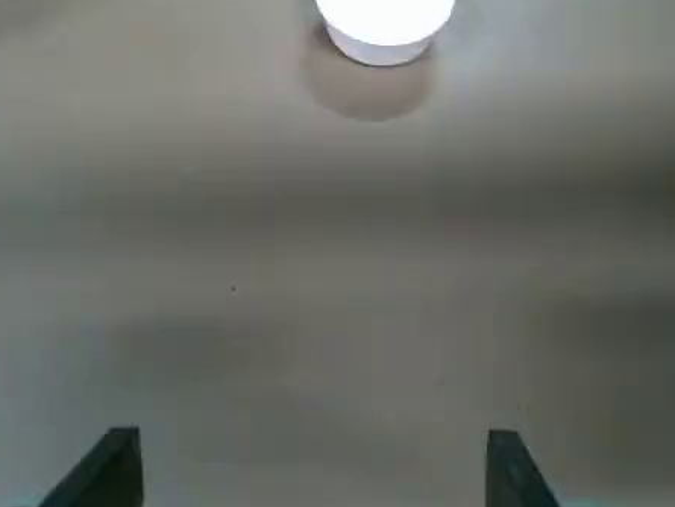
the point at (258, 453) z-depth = 42 cm
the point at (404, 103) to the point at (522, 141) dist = 11 cm
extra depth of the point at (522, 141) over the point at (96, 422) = 8 cm
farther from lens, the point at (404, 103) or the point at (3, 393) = the point at (404, 103)
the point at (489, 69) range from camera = 53 cm
